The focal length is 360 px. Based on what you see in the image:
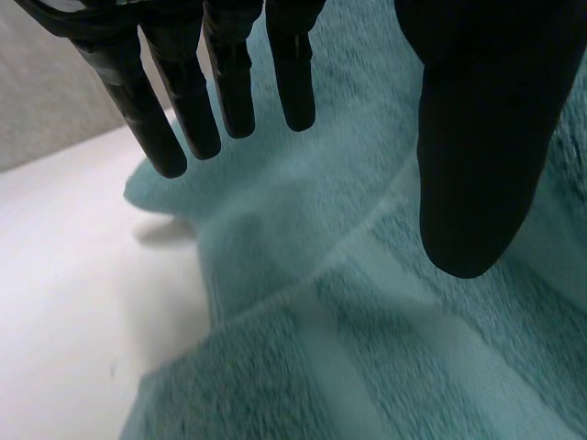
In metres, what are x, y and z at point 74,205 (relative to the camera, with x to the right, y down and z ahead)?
(-0.264, -0.021, 0.429)

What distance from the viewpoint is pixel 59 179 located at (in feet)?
1.603

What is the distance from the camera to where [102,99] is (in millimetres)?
586

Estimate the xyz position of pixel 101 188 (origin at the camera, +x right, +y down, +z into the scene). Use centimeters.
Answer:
(-24.5, -4.4, 45.5)

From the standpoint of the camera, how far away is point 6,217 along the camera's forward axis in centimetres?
42.6

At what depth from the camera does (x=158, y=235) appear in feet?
1.209

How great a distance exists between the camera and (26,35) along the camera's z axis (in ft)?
1.652

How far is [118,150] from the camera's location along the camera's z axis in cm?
53.6

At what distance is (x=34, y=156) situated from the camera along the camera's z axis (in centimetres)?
55.5

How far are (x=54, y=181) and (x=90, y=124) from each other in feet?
0.482

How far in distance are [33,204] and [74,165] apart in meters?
0.095

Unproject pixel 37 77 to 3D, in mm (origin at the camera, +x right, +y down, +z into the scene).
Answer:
(-379, -215, 526)

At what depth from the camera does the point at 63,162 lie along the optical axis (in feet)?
1.736

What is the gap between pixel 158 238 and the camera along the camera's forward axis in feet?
1.197
